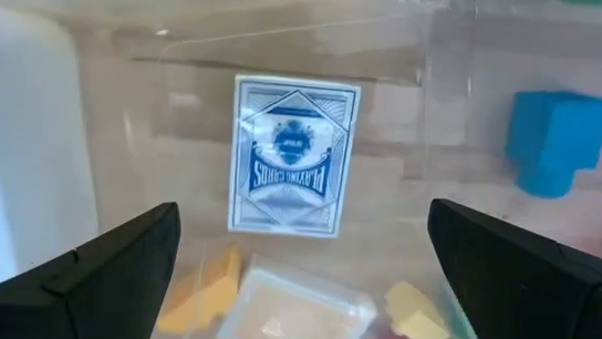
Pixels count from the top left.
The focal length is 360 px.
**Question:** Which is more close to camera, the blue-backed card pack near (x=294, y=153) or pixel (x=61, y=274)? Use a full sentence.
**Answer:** The blue-backed card pack near (x=294, y=153) and pixel (x=61, y=274) differ in depth, and the closer of them is pixel (x=61, y=274).

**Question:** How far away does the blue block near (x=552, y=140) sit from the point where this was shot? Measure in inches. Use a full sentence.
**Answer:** The camera is separated from the blue block near (x=552, y=140) by 7.7 inches.

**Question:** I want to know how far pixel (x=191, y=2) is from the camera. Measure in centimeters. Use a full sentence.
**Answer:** Seen from the camera, pixel (x=191, y=2) lies at a depth of 19.0 centimeters.

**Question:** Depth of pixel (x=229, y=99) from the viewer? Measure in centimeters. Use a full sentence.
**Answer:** Pixel (x=229, y=99) sits 20.9 centimeters from the camera.

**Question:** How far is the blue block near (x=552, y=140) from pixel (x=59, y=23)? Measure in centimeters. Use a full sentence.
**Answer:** Between the blue block near (x=552, y=140) and pixel (x=59, y=23), the distance is 26.9 centimeters.

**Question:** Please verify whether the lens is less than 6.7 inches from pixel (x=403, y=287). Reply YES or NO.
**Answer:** NO

